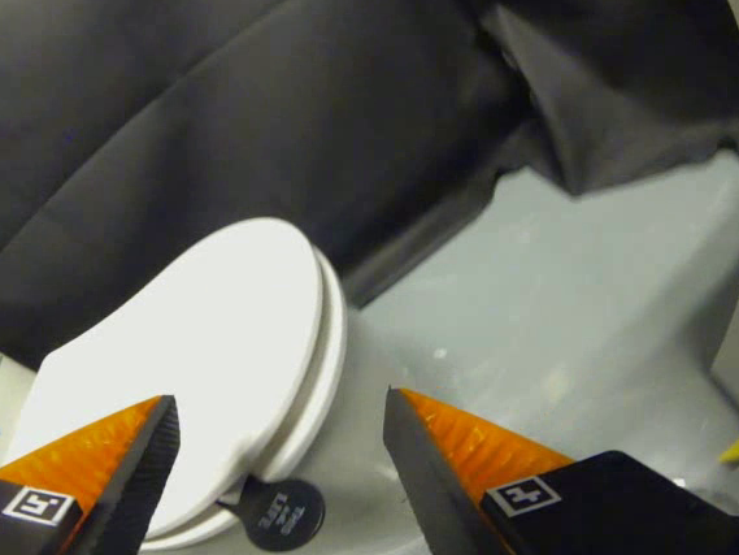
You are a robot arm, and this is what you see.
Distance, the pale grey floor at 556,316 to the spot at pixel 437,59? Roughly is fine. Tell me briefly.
From the pale grey floor at 556,316 to the spot at pixel 437,59 it is 55 cm.
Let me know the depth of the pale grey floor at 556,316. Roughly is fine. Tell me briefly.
Measured from the camera, the pale grey floor at 556,316 is 62 cm away.
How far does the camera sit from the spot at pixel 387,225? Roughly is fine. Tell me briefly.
From the viewpoint of this photo, the spot at pixel 387,225 is 83 cm away.
